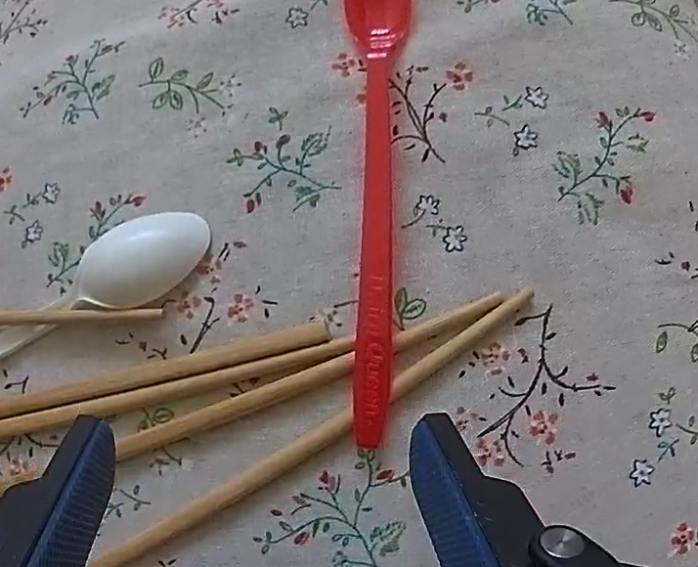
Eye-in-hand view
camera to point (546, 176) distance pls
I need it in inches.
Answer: It's about 8.2 in away.
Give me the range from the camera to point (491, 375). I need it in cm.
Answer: Looks like 19.9 cm.
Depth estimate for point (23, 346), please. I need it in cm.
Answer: 22.4 cm.
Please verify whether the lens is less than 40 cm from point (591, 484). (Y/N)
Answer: Y
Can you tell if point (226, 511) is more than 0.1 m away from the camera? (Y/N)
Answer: Y
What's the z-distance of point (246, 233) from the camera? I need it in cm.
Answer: About 22.1 cm from the camera.
